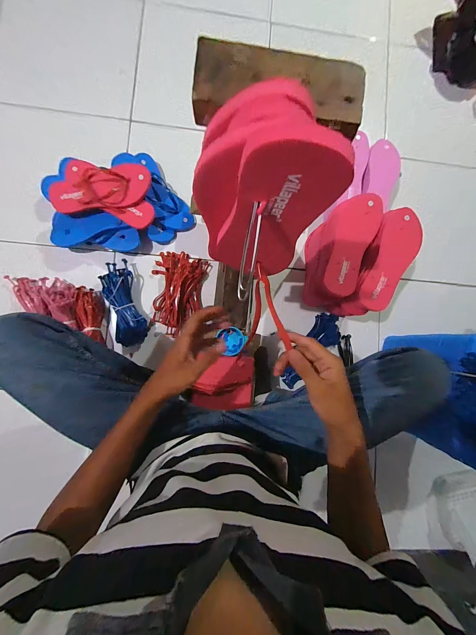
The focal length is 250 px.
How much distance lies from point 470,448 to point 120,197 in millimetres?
937

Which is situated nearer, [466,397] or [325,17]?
[466,397]

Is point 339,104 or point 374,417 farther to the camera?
point 374,417

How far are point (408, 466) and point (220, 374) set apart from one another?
2.023 feet

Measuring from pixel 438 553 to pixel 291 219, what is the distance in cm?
97.9

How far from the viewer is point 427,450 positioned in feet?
2.358

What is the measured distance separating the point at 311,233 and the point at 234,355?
42.6cm

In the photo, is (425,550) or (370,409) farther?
(425,550)

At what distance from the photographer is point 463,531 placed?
0.677 metres

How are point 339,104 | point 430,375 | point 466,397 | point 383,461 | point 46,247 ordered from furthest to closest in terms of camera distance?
point 383,461 > point 46,247 > point 466,397 > point 430,375 > point 339,104

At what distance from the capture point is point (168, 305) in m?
0.694

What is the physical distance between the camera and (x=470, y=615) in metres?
0.603

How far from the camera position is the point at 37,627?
159 mm

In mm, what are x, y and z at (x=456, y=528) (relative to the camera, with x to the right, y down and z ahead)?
(590, 569, 681)

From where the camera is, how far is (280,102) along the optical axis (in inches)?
6.47

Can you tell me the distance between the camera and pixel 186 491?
26.8 cm

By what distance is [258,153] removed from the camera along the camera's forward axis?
15.8 centimetres

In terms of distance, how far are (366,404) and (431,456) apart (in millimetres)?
502

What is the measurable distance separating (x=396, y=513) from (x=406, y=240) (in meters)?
0.744

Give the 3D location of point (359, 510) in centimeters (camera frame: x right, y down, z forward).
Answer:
(16.3, 25.8, 33.8)

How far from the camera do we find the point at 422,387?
0.407 meters

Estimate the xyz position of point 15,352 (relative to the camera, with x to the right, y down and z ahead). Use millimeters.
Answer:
(-325, 52, 369)

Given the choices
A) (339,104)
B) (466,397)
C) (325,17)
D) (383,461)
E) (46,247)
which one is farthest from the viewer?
(325,17)
